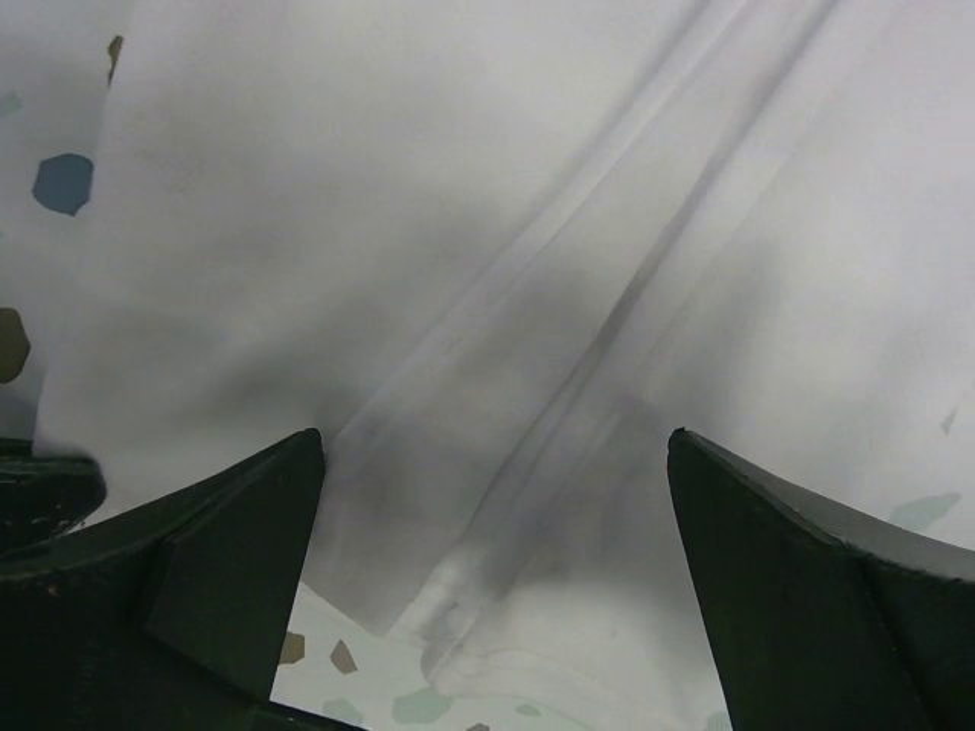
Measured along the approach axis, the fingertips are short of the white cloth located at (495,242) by 1.2 inches.
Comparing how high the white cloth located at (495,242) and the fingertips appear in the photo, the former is higher.
